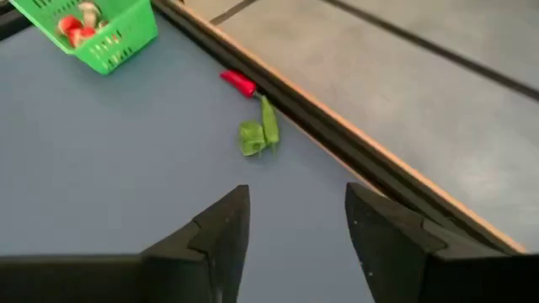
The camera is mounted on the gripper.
Sorting by position in the frame with the highest in the image listed first, which of the red chili at (234,78) or the small green chili-like pepper at (251,130) comes first?
the red chili
If the camera pans right, does the green basket at (130,30) leave the frame earlier or later than whatever is at the centre right now?
earlier
Turn the image a quarter turn counterclockwise. Which of the red chili at (234,78) or the small green chili-like pepper at (251,130) would then be further left?
the red chili
